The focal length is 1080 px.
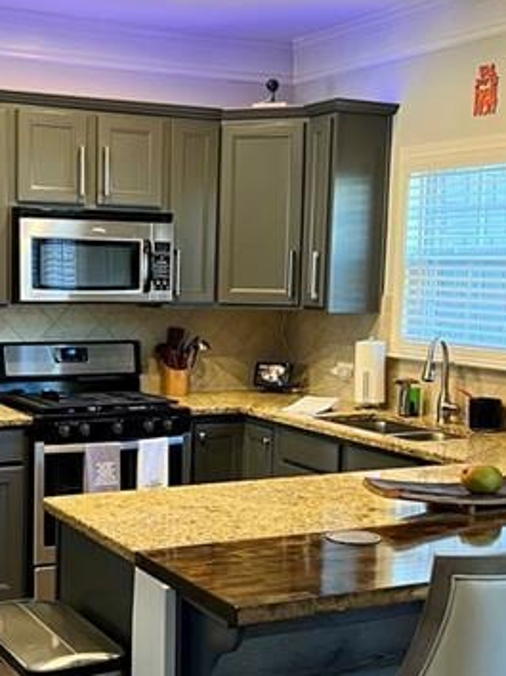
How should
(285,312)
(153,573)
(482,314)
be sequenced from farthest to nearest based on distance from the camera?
(285,312) > (482,314) > (153,573)

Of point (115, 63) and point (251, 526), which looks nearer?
point (251, 526)

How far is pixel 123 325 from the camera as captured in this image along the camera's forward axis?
18.4 feet

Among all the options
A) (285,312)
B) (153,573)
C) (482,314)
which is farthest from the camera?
(285,312)

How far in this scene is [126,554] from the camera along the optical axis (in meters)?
2.35

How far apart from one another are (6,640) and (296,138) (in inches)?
130

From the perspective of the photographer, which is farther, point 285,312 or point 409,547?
point 285,312

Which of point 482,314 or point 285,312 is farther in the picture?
point 285,312

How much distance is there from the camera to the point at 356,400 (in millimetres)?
5221

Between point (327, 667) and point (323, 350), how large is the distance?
319cm

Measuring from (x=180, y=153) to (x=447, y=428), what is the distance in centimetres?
189

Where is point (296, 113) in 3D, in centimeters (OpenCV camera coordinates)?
(21, -108, 528)

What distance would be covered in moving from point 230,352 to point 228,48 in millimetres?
1601

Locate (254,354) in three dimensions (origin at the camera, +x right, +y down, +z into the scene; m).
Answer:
(0.01, 0.09, 5.95)

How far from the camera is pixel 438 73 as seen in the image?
4.92 m

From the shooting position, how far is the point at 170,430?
5.02 m

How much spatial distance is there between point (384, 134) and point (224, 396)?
5.09 feet

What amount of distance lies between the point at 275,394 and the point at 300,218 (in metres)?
0.99

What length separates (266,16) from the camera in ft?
17.0

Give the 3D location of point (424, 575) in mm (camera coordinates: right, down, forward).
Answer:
(352, 490, 2233)

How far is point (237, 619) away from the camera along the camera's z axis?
6.41 feet

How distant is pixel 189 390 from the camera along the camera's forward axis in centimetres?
571

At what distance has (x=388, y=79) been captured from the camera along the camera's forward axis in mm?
5201
